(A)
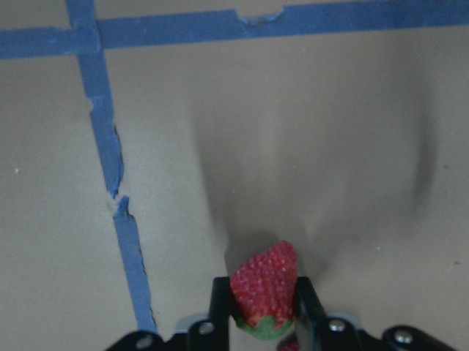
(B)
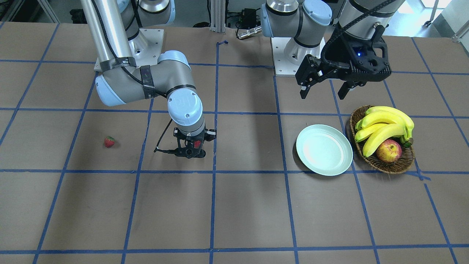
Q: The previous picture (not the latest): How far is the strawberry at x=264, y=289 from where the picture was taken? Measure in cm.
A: 13.8 cm
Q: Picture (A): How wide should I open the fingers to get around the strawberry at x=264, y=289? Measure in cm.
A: 2.8 cm
